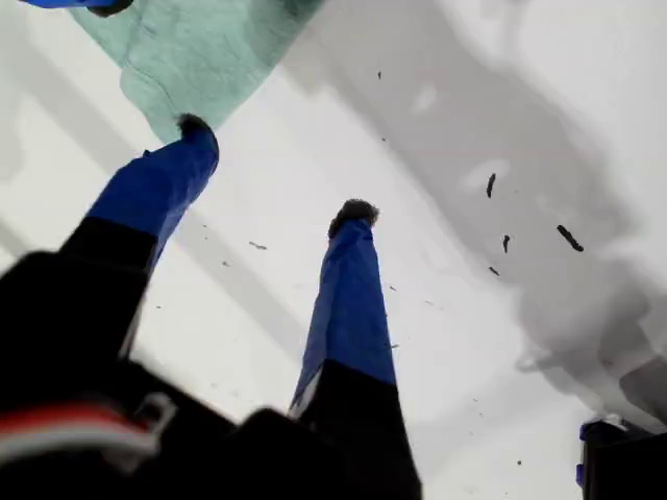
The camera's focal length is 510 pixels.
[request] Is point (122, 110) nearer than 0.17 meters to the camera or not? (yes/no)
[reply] No.
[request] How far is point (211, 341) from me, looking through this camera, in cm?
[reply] 34.1 centimeters.
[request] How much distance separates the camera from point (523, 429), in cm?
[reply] 29.8 centimeters.
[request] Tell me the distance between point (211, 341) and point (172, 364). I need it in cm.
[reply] 5.1 centimeters.
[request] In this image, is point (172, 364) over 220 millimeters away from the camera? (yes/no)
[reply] Yes.
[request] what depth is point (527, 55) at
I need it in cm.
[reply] 17.8 centimeters.
